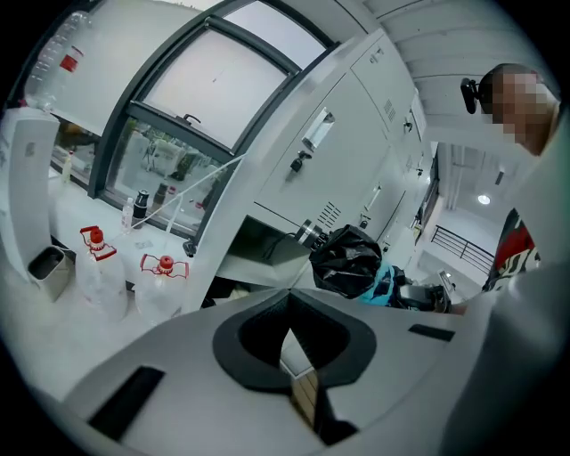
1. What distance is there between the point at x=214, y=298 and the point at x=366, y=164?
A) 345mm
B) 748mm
B)
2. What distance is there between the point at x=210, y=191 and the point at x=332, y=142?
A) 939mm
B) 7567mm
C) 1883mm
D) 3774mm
A)
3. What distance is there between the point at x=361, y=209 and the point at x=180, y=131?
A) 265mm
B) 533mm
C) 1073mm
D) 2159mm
C)
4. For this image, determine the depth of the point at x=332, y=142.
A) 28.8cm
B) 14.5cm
A)
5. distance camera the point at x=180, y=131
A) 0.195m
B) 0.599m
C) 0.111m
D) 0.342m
B)
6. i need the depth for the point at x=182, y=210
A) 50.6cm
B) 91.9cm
B)
